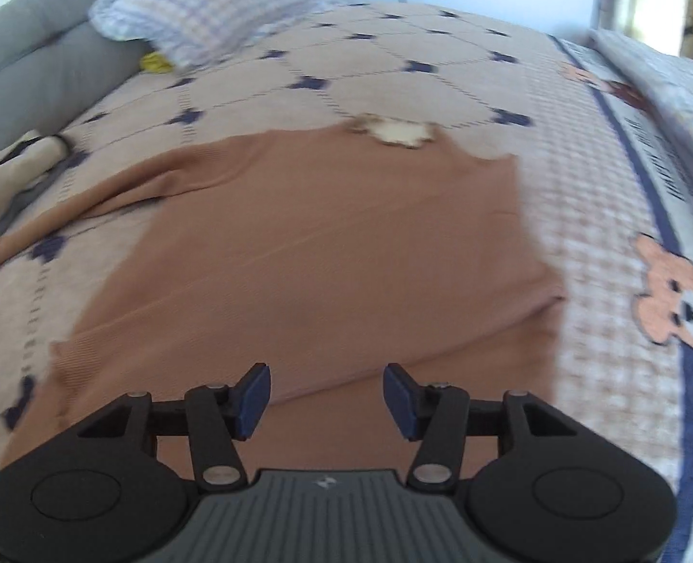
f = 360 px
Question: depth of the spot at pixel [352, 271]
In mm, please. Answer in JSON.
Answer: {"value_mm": 242}

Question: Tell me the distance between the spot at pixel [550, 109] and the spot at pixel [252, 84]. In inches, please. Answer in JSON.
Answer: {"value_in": 19.1}

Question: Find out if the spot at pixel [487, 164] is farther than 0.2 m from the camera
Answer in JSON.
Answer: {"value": true}

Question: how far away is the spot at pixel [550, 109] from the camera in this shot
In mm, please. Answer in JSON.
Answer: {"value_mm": 436}

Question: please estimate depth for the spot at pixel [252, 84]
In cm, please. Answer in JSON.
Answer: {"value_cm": 52.6}

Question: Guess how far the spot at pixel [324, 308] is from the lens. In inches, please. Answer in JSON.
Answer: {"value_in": 8.9}

